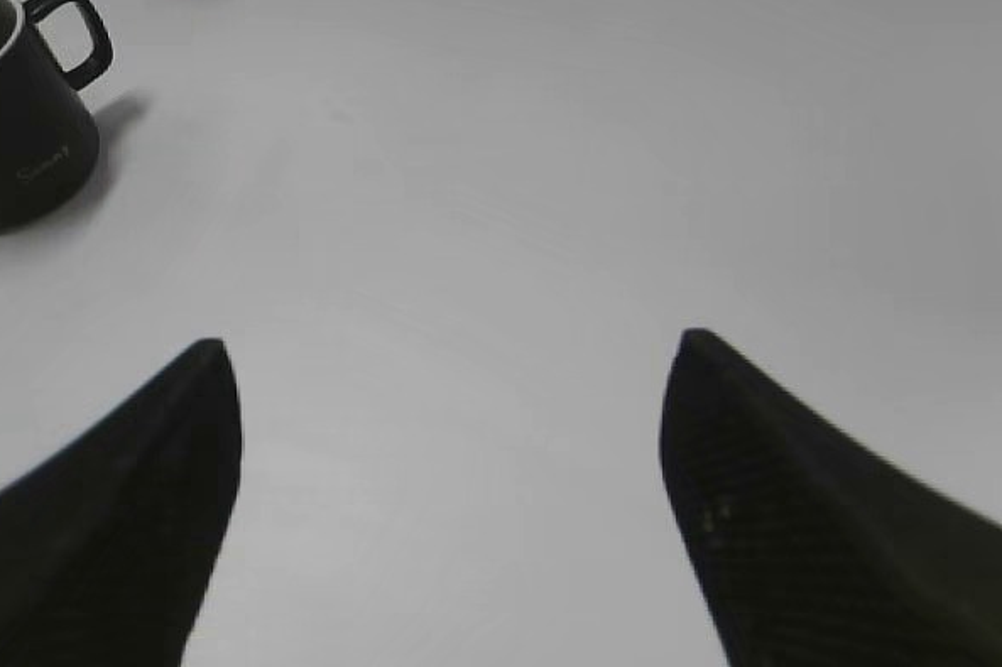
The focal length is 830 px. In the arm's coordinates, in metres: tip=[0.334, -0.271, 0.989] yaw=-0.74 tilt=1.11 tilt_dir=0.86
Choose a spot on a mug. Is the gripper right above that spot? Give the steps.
Mug: at (9, 130)
Going straight down, the gripper lands: below the image
Offset right in the image ≈ -0.203 m
Offset up in the image ≈ 0.214 m
Image right, in the arm's axes = (cos(yaw), sin(yaw)) = (cos(-0.74), sin(-0.74)) = (0.738, -0.674)
Image up, in the arm's axes = (-sin(yaw), cos(yaw)) = (0.674, 0.738)
Move = offset right · image right + offset up · image up = -0.203 · (0.738, -0.674) + 0.214 · (0.674, 0.738) = (-0.006, 0.295) m
Goal = tip + move = (0.334, -0.271) + (-0.006, 0.295) = (0.328, 0.024) m
Distance to move = √((-0.006)² + 0.295²) = 0.295 m
Lined up (within 0.02 m)? 0.295 ≥ 0.02, so no
